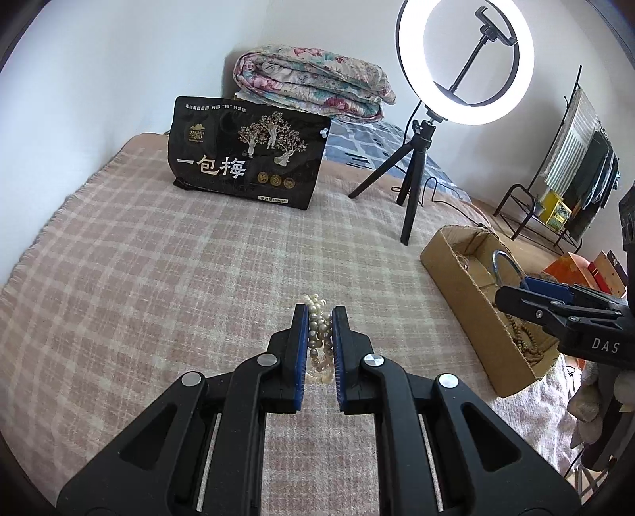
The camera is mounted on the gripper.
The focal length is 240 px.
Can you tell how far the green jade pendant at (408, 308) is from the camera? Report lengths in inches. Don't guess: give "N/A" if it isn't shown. N/A
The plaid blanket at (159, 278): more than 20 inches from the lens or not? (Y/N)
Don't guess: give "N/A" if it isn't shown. N.
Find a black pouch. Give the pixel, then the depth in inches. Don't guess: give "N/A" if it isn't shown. (248, 163), 13.0 inches
